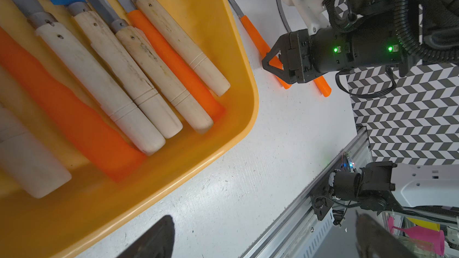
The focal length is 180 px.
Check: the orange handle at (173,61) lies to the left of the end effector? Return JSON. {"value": true}
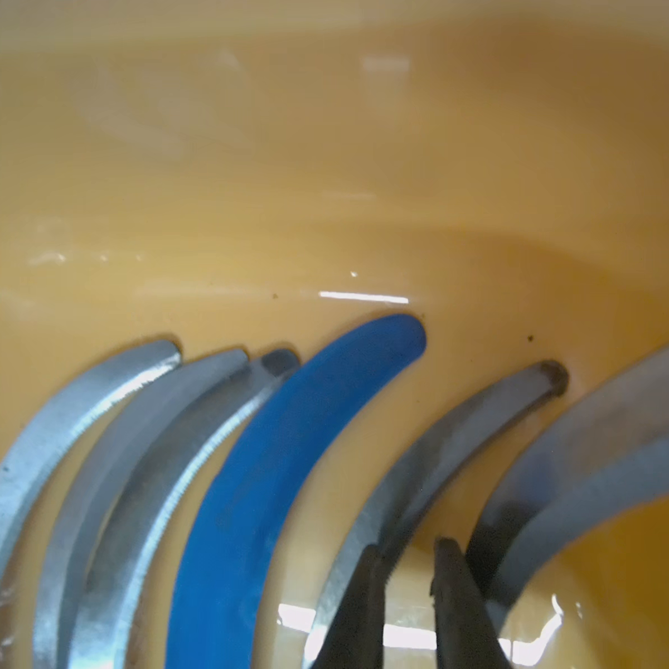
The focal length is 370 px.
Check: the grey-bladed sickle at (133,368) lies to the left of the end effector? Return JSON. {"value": true}
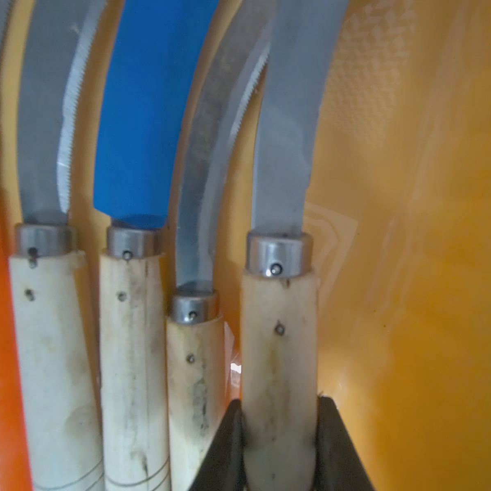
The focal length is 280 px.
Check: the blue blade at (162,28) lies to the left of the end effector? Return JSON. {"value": true}
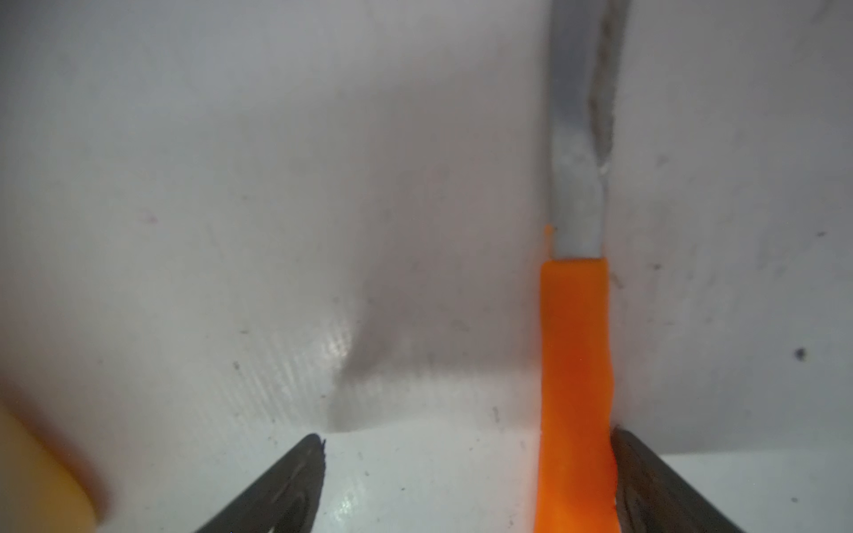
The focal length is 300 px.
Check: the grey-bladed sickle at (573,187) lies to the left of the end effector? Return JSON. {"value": false}
